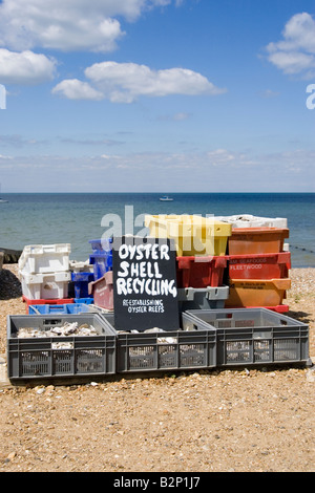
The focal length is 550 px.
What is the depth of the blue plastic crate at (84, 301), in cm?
1014.8
